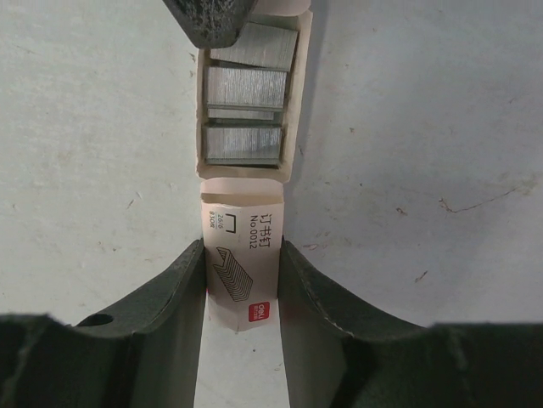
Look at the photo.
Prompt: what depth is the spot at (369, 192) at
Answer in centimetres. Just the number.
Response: 14.9

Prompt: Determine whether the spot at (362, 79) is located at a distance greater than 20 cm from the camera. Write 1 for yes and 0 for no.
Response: 0

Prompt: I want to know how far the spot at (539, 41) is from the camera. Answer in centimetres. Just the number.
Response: 13.1

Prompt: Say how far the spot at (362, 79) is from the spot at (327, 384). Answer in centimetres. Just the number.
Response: 10.2

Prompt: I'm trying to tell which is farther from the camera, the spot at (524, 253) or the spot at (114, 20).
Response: spot at (524, 253)

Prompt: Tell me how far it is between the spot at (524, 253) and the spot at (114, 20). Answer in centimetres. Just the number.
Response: 19.2

